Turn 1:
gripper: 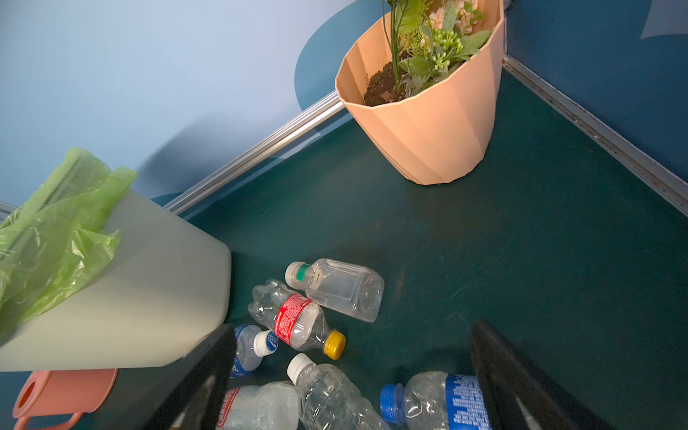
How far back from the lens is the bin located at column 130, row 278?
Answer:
It's 33.6 cm away.
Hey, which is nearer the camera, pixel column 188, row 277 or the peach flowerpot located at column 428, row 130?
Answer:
That's the peach flowerpot located at column 428, row 130.
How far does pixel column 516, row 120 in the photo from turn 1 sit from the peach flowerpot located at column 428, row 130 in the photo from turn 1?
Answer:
About 19.9 cm, straight-line.
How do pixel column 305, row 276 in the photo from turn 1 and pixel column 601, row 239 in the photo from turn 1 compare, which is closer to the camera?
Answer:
Pixel column 601, row 239 in the photo from turn 1.
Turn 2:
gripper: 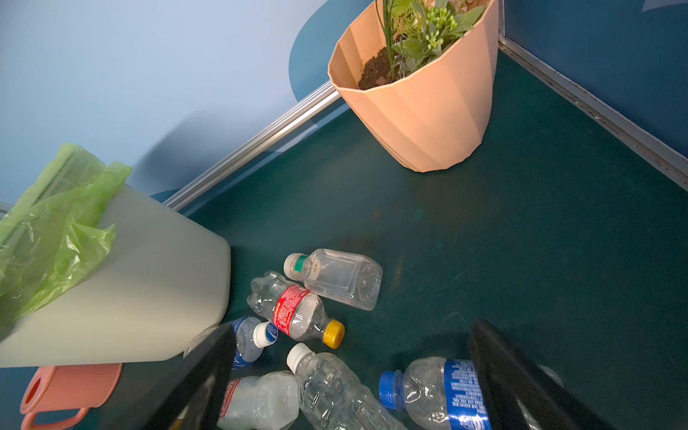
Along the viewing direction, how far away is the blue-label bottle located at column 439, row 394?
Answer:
The blue-label bottle located at column 439, row 394 sits about 21.0 cm away.
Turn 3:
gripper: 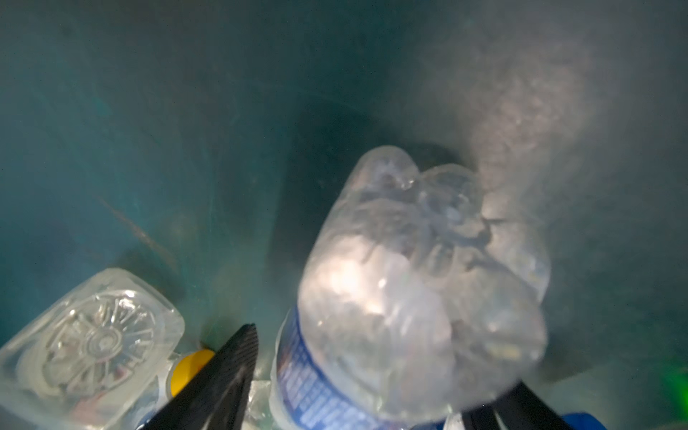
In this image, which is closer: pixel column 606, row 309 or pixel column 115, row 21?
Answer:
The closer one is pixel column 115, row 21.
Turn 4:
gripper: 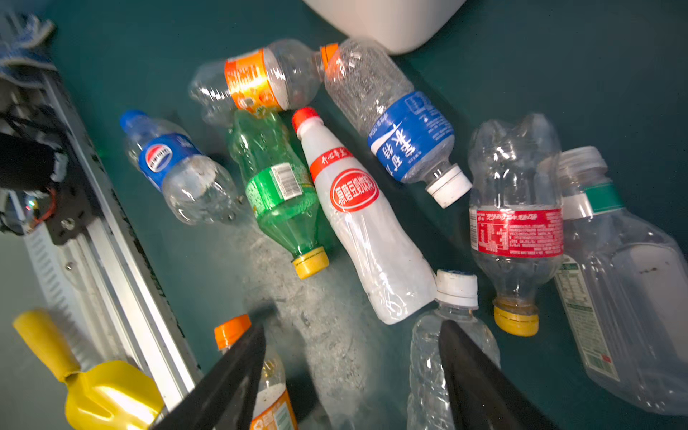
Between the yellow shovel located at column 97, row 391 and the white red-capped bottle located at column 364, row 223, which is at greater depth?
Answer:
The farther one is the yellow shovel.
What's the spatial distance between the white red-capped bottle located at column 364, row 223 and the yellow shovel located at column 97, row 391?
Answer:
I'd say 32.2 cm.
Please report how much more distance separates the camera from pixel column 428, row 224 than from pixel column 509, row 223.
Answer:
The gap is 6.3 cm.
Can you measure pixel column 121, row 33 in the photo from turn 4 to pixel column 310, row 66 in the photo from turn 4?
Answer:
About 34.2 cm apart.
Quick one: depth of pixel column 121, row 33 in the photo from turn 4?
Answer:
Roughly 35.8 cm from the viewpoint.
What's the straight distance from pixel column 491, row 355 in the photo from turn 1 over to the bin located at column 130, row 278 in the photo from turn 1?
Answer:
Roughly 43.5 cm in a straight line.
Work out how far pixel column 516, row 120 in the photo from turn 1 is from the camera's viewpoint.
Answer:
Estimated at 36.7 cm.
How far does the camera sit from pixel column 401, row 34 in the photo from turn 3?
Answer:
Maybe 6.6 cm.
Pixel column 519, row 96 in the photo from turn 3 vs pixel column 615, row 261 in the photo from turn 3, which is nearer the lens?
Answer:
Pixel column 519, row 96 in the photo from turn 3 is in front.
